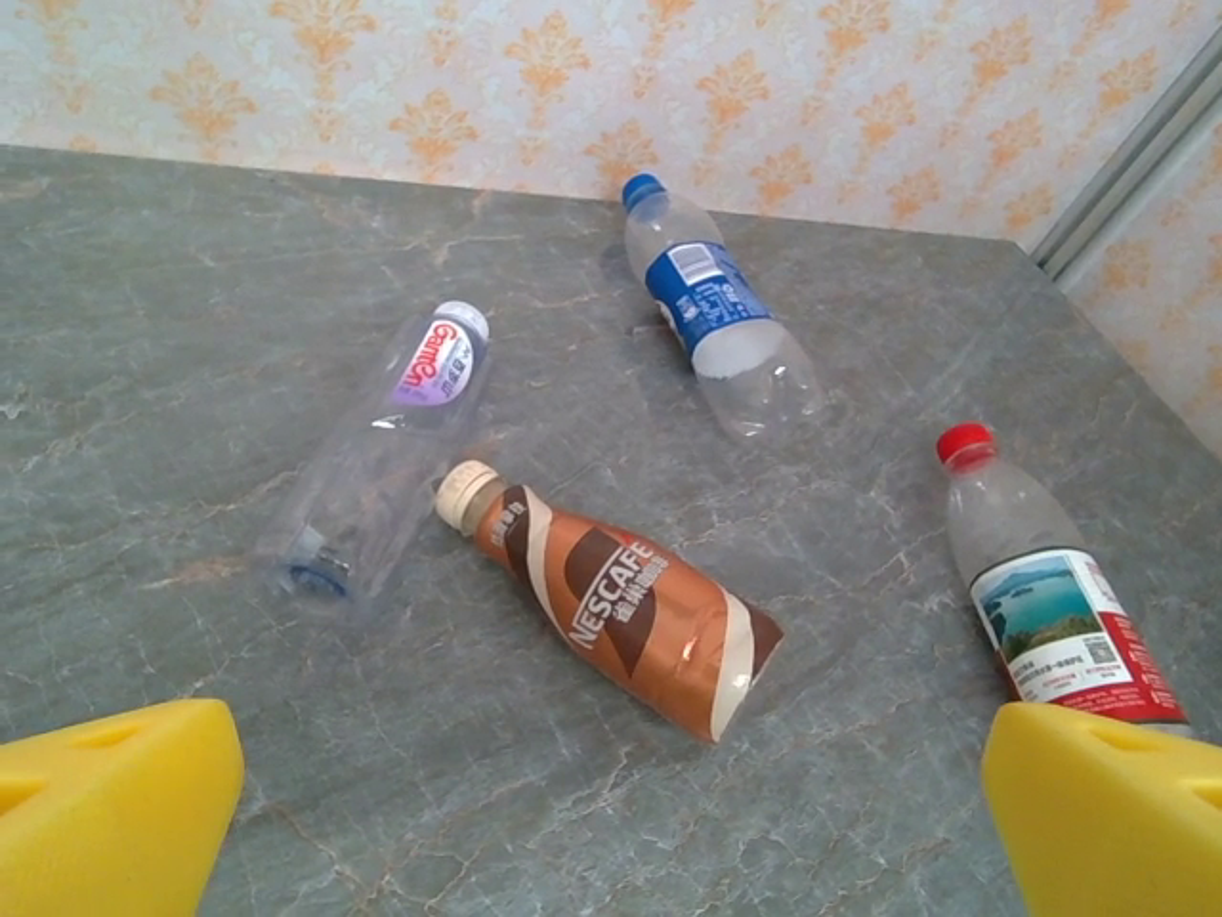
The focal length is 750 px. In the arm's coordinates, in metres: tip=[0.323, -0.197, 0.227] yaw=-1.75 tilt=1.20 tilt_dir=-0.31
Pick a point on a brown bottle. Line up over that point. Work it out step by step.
Brown bottle: at (638, 612)
Spot straight below the gripper: below the picture
Error right in the picture ≈ 0.061 m
Error up in the picture ≈ 0.117 m
Picture right, in the arm's axes = (cos(yaw), sin(yaw)) = (cos(-1.75), sin(-1.75)) = (-0.178, -0.984)
Picture up, in the arm's axes = (-sin(yaw), cos(yaw)) = (0.984, -0.178)
Move = error right × picture right + error up × picture up = 0.061 × (-0.178, -0.984) + 0.117 × (0.984, -0.178) = (0.104, -0.081) m
Goal = tip + move = (0.323, -0.197) + (0.104, -0.081) = (0.427, -0.278) m
Distance to move = √(0.104² + (-0.081)²) = 0.132 m
Already lined up (within 0.02 m)? 0.132 ≥ 0.02, so no
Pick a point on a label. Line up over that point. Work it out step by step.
Label: at (1062, 635)
Spot straight below the gripper: below the picture
Error right in the picture ≈ 0.274 m
Error up in the picture ≈ 0.138 m
Picture right, in the arm's axes = (cos(yaw), sin(yaw)) = (cos(-1.75), sin(-1.75)) = (-0.178, -0.984)
Picture up, in the arm's axes = (-sin(yaw), cos(yaw)) = (0.984, -0.178)
Move = error right × picture right + error up × picture up = 0.274 × (-0.178, -0.984) + 0.138 × (0.984, -0.178) = (0.087, -0.294) m
Goal = tip + move = (0.323, -0.197) + (0.087, -0.294) = (0.410, -0.491) m
Distance to move = √(0.087² + (-0.294)²) = 0.307 m
Already lined up (within 0.02 m)? 0.307 ≥ 0.02, so no
